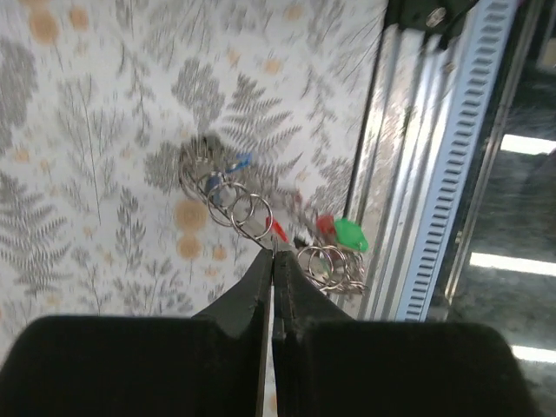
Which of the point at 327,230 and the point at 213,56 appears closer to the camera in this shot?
the point at 213,56

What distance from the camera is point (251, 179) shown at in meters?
0.394

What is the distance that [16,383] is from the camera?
0.030 m

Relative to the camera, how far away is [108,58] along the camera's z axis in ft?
1.184

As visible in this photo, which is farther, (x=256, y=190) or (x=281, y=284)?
(x=256, y=190)

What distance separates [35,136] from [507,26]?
53.6 cm

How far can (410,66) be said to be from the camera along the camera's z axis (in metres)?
0.368

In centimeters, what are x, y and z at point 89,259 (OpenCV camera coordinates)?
(-23.6, 5.7, 41.5)

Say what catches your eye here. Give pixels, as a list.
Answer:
- keyring (252, 213)

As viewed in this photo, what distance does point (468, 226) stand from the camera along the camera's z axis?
0.411 m

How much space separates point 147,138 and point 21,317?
0.291m

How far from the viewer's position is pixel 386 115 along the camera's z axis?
380 millimetres

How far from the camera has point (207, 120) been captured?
0.378 metres

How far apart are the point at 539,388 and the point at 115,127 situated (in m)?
0.651

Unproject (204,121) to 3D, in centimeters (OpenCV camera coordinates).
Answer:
(-8.5, -10.3, 37.8)

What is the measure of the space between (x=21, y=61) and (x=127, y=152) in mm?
143

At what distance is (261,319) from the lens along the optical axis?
73 mm

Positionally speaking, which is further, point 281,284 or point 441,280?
point 441,280
